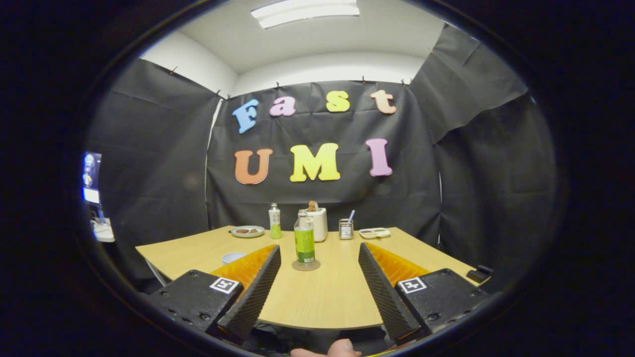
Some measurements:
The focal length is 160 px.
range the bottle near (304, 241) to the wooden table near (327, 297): 9.2 inches
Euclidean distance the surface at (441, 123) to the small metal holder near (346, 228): 38.9 inches
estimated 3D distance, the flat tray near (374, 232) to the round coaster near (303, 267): 18.9 inches
